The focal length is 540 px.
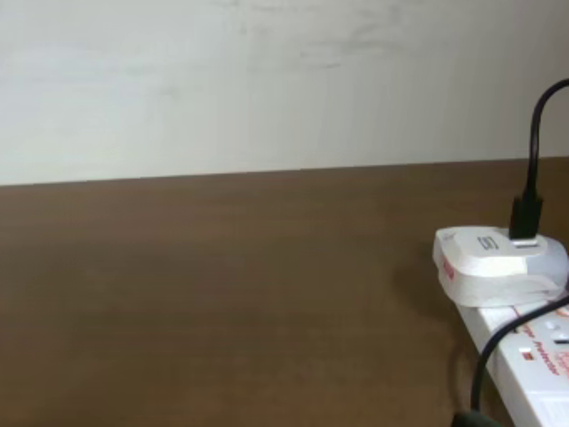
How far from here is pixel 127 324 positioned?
15.17 inches

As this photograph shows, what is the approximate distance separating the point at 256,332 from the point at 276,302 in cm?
3.8

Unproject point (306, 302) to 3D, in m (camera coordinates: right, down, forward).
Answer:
(0.015, 0.067, 0.411)

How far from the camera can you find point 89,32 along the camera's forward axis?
549 millimetres

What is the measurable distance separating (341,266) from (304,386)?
0.141 metres

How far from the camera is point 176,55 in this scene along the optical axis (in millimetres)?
568

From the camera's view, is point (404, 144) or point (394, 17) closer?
point (394, 17)

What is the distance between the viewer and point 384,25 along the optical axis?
0.575m

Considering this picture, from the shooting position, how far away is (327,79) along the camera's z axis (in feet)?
1.949

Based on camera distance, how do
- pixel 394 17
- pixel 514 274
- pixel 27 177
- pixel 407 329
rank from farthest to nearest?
pixel 27 177 → pixel 394 17 → pixel 407 329 → pixel 514 274

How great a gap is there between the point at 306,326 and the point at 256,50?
12.37 inches

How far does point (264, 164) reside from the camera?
0.632 meters

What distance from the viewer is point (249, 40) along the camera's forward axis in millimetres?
568

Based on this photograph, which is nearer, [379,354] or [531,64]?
[379,354]

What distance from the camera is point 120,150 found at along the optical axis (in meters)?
0.610

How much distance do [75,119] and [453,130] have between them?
0.417 m

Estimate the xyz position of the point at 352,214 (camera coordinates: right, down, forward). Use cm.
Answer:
(6.3, 0.1, 53.5)

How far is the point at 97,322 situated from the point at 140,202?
0.204 metres

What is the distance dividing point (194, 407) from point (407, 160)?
1.368ft

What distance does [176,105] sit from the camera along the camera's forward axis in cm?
59.2

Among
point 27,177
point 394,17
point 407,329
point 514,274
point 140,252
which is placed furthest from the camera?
point 27,177

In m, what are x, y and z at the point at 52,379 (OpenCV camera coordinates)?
(-0.151, 0.109, 0.332)

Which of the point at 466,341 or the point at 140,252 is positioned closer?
the point at 466,341
